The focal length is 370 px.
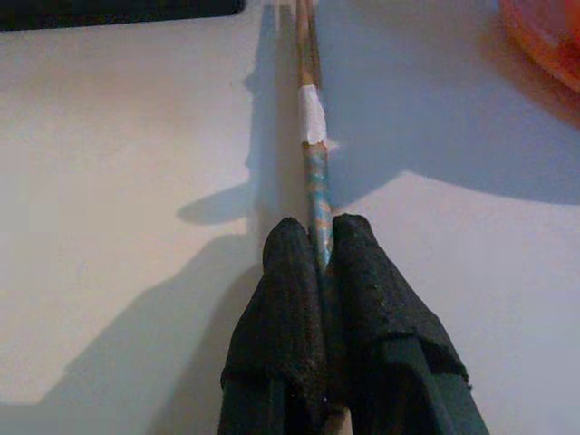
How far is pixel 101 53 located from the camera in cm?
19.9

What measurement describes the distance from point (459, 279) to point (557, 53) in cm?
10.8

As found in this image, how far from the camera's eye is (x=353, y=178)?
13.1cm

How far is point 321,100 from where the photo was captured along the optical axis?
0.444 ft

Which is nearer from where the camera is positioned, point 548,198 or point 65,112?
point 548,198

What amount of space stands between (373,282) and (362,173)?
7.1 cm

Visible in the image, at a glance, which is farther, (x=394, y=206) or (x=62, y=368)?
(x=394, y=206)

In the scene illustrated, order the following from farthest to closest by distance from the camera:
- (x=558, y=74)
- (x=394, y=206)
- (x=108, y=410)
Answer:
1. (x=558, y=74)
2. (x=394, y=206)
3. (x=108, y=410)

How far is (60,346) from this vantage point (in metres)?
0.10

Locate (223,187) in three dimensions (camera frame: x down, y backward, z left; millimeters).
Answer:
(-12, -133, 25)

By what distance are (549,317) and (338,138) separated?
0.09 meters

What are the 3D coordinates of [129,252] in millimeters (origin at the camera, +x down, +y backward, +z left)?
(10, -119, 53)

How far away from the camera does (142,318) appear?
10.5 cm

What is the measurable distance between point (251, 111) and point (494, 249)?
0.357 feet

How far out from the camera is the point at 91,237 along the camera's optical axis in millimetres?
123

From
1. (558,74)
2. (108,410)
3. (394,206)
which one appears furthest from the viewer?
(558,74)

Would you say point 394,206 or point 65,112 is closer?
point 394,206

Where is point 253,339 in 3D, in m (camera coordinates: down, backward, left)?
(0.020, -0.062, 0.007)

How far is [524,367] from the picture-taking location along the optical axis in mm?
92

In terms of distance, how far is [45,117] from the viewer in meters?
0.17

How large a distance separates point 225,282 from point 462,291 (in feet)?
0.23

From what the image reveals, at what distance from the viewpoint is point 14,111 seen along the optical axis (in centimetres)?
17.0
